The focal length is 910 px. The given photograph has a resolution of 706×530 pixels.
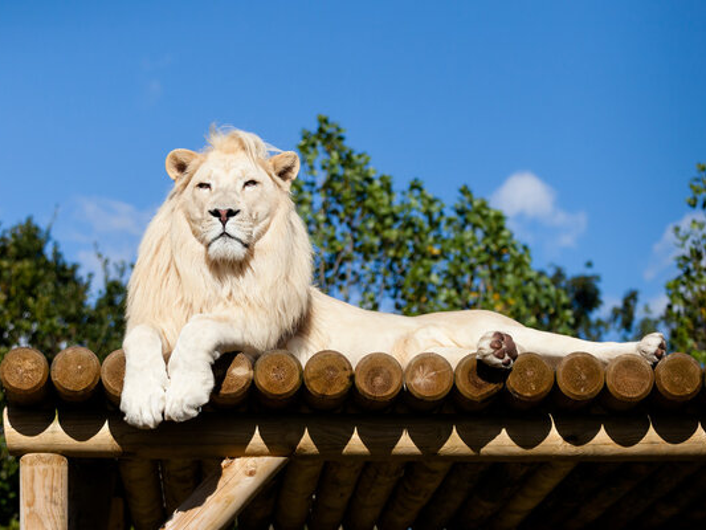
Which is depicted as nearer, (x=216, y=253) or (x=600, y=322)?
(x=216, y=253)

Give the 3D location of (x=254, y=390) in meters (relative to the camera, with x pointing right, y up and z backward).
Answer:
(-0.35, -0.45, -3.25)

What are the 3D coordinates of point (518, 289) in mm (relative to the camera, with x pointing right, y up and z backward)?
(1602, -237, -8760)

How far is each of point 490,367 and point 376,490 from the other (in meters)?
1.27

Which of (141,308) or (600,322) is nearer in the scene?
(141,308)

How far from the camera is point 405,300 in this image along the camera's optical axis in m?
8.83

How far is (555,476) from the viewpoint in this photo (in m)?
3.91

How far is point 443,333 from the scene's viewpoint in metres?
3.97

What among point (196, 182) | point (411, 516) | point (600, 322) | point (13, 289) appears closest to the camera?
point (196, 182)

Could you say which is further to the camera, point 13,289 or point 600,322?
point 600,322

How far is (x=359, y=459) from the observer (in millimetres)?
3393

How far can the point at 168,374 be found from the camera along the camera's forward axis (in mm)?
3137

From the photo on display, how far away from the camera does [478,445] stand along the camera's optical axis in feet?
11.1

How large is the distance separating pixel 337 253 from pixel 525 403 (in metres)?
5.59

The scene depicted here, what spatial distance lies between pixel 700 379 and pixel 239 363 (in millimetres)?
1639

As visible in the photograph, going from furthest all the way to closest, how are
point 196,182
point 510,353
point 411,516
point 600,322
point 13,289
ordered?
point 600,322 → point 13,289 → point 411,516 → point 196,182 → point 510,353

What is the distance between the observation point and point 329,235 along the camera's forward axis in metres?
8.66

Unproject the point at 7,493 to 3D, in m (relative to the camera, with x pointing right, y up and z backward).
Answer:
(-3.58, -2.37, -9.40)

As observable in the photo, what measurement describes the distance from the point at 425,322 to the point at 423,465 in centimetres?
63

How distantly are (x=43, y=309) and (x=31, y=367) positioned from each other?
7.73 meters

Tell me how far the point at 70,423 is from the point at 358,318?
139cm

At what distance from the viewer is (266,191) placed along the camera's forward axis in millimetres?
3757

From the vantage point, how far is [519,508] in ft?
14.5
